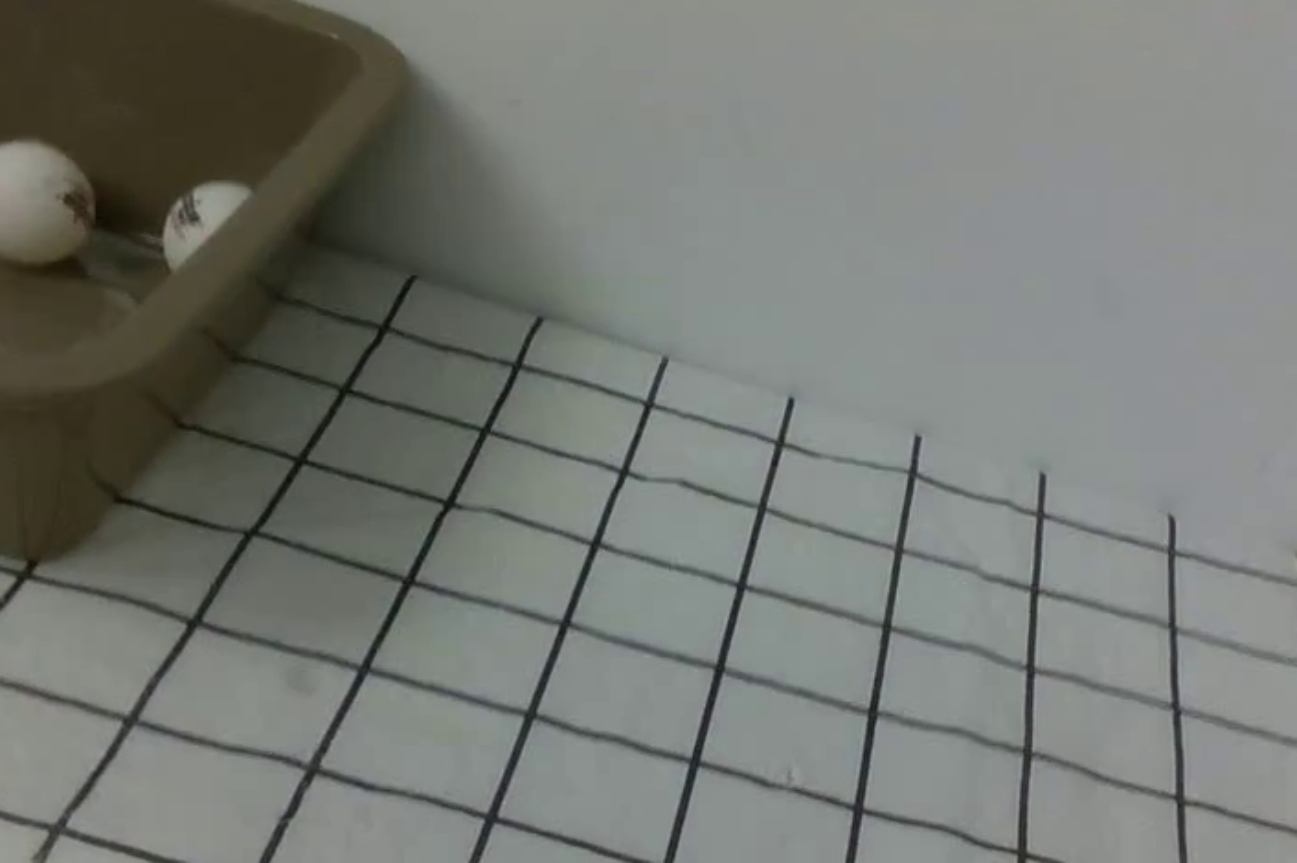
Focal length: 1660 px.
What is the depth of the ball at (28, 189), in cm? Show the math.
Physical size ≈ 4.0 cm
Endpoints: (28, 140), (28, 265)
Apparent size = 265 − 140 = 125 px
Depth = focal length × physical size ÷ apparent size = 1660 × 4.0 ÷ 125 = 53.1 cm
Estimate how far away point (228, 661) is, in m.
0.45
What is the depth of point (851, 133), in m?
0.53
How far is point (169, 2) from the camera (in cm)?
54.4
